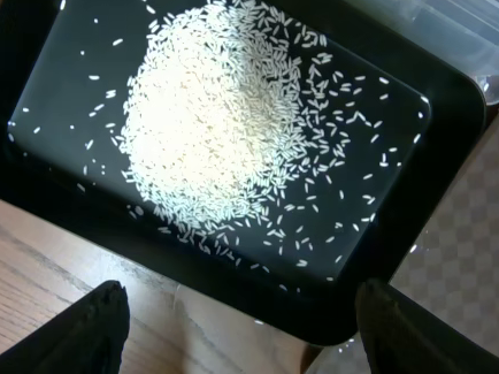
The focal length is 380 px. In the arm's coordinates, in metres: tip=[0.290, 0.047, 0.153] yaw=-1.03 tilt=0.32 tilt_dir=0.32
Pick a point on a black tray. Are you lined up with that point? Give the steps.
Black tray: pixel (25, 170)
Where the gripper would land: (220, 183)
Offset right in the picture: about -0.130 m
Offset up in the picture: about 0.009 m
Picture right, in the arm's axes = (cos(yaw), sin(yaw)) = (cos(-1.03), sin(-1.03)) = (0.515, -0.857)
Picture up, in the arm's axes = (-sin(yaw), cos(yaw)) = (0.857, 0.515)
Move = offset right * picture right + offset up * picture up = -0.130 * (0.515, -0.857) + 0.009 * (0.857, 0.515) = (-0.059, 0.116) m
Goal = tip + move = (0.290, 0.047) + (-0.059, 0.116) = (0.231, 0.163) m
Length of the move = sqrt((-0.059)^2 + 0.116^2) = 0.130 m
Lined up (within 0.02 m)? 0.130 >= 0.02, so no
